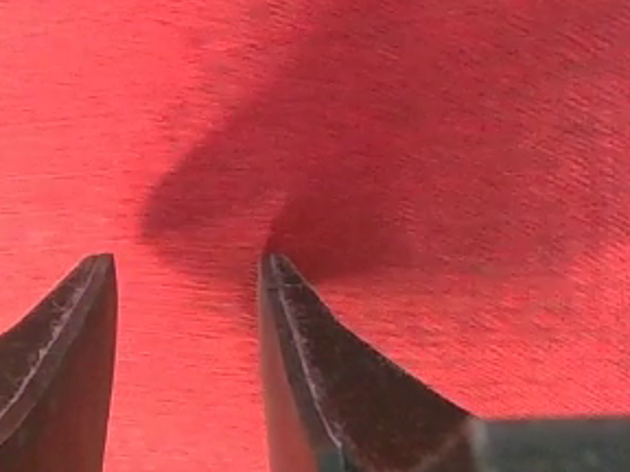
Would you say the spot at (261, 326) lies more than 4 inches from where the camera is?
Yes

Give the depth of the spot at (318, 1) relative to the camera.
5.0 inches

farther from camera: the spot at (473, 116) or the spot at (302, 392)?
The spot at (473, 116)

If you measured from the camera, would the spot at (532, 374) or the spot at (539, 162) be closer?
The spot at (539, 162)

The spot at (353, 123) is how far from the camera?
5.3 inches

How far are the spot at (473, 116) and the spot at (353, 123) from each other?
0.7 inches

